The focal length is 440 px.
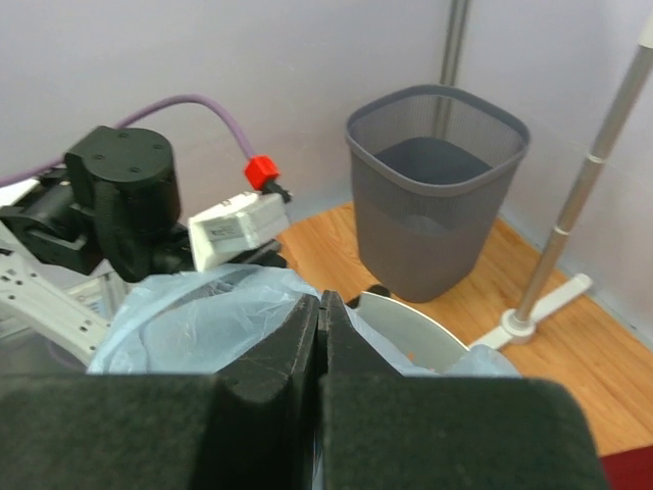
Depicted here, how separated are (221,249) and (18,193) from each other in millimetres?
229

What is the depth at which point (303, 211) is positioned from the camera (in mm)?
1030

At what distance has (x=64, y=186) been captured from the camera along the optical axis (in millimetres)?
372

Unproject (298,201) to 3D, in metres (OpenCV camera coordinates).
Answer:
(-0.062, -0.098, 0.998)

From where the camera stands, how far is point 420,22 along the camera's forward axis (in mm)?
839

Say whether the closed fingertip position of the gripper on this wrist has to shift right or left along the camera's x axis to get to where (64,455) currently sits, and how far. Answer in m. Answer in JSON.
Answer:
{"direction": "left", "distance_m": 0.017}

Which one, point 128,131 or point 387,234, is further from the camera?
point 387,234

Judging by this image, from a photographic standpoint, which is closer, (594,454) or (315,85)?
(594,454)

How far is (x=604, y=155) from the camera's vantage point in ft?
1.564

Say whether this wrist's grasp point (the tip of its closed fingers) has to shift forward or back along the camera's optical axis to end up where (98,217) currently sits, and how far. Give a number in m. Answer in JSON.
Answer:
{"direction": "forward", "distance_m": 0.157}

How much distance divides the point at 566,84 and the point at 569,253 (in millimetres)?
320

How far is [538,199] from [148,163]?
2.568 feet

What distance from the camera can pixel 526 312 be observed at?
70.7 centimetres

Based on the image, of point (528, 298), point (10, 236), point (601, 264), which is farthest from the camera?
point (601, 264)

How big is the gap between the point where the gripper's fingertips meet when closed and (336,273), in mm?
721

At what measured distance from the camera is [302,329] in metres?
0.106

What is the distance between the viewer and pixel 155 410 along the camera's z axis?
0.105ft

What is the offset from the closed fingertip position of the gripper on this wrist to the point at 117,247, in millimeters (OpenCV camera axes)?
(-150, -17, 173)

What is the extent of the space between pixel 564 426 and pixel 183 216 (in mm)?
908

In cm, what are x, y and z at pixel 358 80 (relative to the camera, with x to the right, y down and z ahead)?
(6.4, -32.5, 86.1)

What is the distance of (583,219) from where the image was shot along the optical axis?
78.0cm

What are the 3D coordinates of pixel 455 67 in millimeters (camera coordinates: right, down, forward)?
(276, -377, 921)

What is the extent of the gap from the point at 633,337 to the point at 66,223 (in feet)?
2.804

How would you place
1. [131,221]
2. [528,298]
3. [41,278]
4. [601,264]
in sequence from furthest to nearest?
[601,264] → [528,298] → [41,278] → [131,221]

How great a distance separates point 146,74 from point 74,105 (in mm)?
114

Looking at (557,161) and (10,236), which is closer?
(10,236)

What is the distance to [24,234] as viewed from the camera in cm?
35.9
